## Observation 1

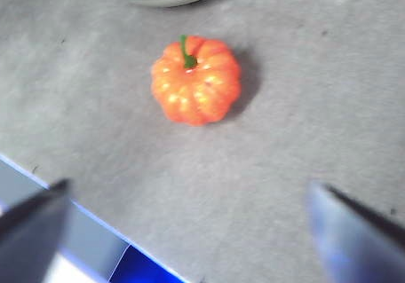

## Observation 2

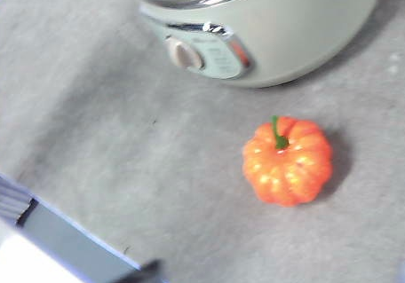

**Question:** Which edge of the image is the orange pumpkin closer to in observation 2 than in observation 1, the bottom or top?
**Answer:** Bottom.

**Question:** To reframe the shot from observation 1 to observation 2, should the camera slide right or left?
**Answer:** Left.

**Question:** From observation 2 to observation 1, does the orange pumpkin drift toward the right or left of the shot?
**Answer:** Left.

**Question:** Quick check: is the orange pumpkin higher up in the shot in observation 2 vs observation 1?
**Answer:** No.

